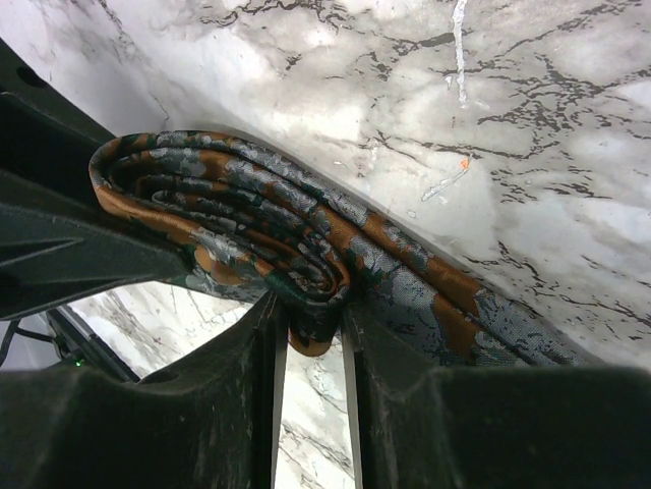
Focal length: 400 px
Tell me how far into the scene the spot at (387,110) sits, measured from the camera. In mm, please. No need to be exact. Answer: 117 mm
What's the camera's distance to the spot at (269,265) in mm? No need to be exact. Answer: 130 mm
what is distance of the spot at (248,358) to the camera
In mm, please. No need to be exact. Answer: 84 mm
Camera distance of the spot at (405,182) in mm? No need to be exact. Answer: 122 mm
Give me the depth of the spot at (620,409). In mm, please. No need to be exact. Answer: 31 mm
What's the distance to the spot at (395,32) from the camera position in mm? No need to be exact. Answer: 108 mm
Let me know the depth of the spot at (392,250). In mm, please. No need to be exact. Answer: 128 mm
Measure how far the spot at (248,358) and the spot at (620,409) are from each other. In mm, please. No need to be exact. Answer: 67 mm
